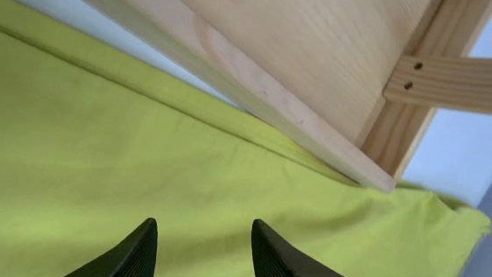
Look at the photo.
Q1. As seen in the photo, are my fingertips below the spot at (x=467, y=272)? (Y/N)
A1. N.

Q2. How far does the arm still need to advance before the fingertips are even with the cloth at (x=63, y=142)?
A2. Around 2.7 in to go.

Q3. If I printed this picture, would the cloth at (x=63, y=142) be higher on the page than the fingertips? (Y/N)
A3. Y.

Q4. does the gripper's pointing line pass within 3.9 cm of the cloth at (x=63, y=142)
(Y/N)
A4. N.

